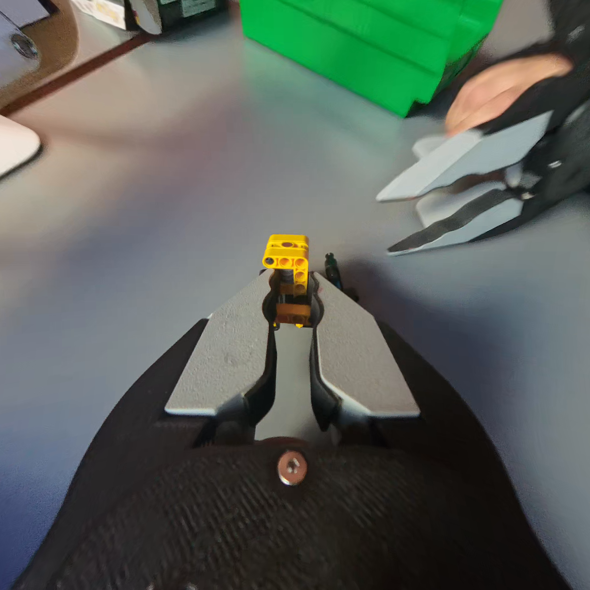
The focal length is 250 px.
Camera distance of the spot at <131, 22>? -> About 30 centimeters
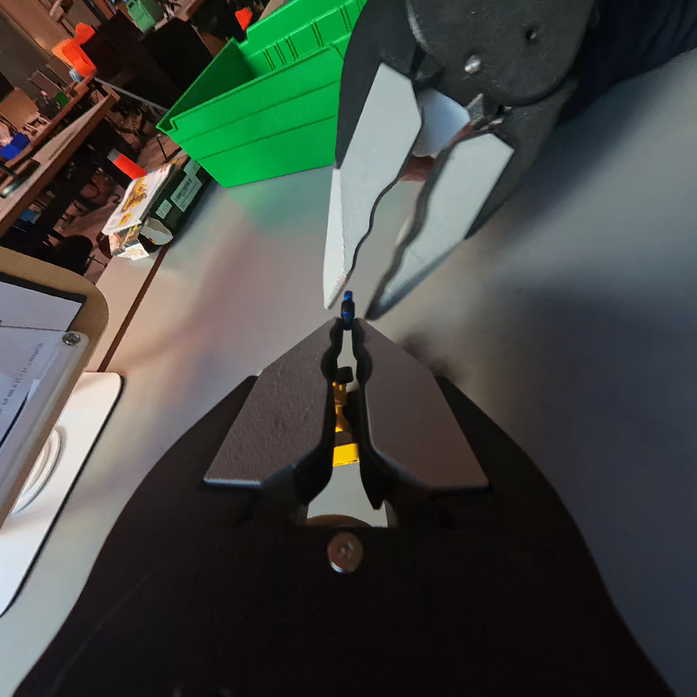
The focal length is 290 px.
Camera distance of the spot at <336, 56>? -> About 24 centimeters
